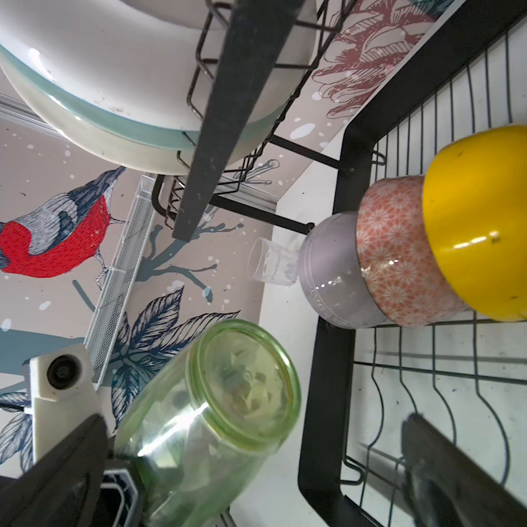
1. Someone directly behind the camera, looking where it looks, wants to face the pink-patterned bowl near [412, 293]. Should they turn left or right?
Right.
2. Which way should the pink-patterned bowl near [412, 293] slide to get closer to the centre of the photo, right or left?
Left.
